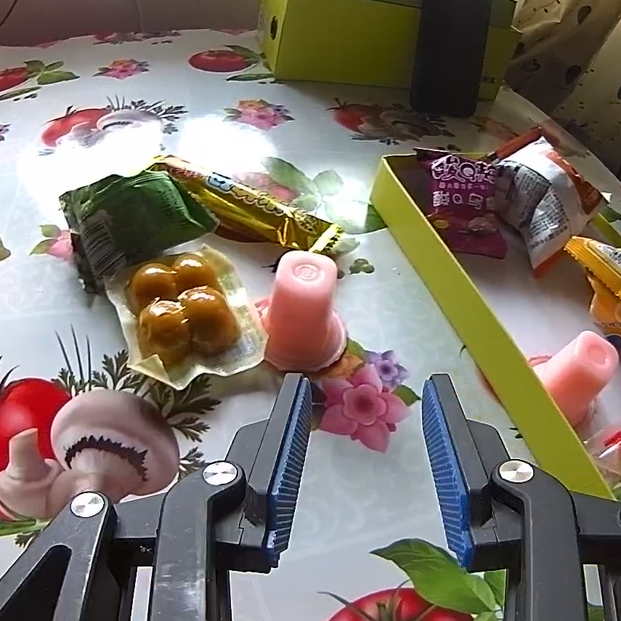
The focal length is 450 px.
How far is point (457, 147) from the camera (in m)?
0.381
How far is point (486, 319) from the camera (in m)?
0.205
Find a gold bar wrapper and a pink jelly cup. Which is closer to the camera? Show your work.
Gold bar wrapper: at (238, 205), depth ~ 23.8 cm
Pink jelly cup: at (306, 333), depth ~ 18.6 cm
Depths: 18.6 < 23.8
Closer: pink jelly cup
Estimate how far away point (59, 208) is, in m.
0.226
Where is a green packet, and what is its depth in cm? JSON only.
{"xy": [125, 221], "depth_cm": 19.8}
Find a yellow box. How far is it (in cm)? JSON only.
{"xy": [319, 38], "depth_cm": 38.4}
